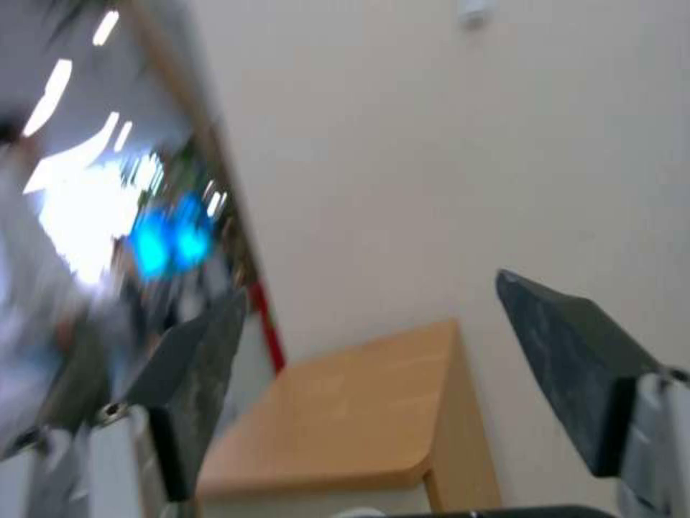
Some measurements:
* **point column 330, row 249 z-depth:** 76.2 cm
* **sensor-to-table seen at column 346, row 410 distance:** 53.1 cm
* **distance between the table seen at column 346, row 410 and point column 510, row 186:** 40.2 cm
